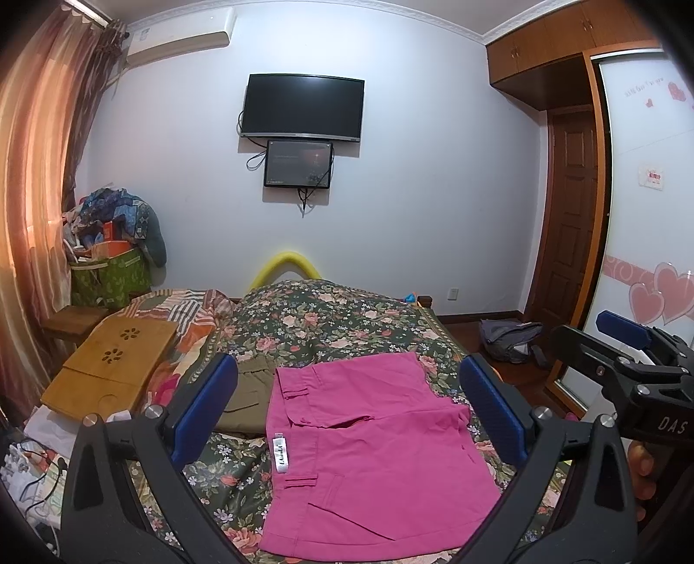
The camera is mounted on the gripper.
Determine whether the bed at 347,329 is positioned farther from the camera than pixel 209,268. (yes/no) no
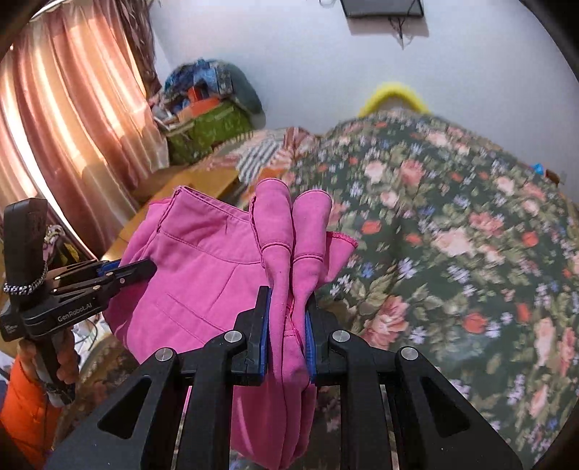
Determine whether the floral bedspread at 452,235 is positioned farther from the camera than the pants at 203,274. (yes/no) yes
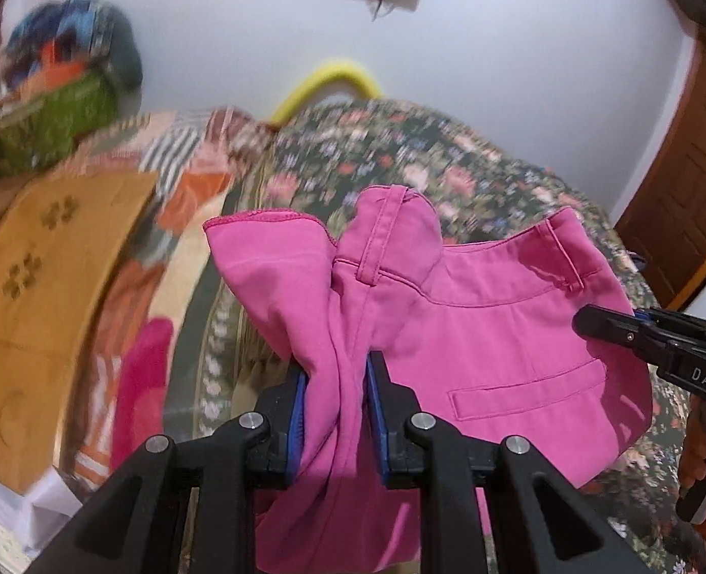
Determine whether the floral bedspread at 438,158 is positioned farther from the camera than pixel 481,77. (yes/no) no
